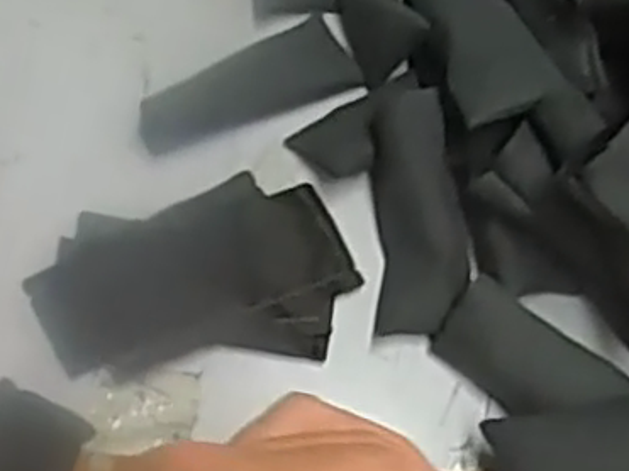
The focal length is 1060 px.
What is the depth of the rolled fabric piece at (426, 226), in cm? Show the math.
Edges: (417, 87), (425, 335)
Actual size ≈ 10.6 cm
Apparent size = √((425 - 417)² + (335 - 87)²) = 248 px
Depth = focal length × actual size / apparent size = 1060 × 10.6 / 248 = 45.3 cm
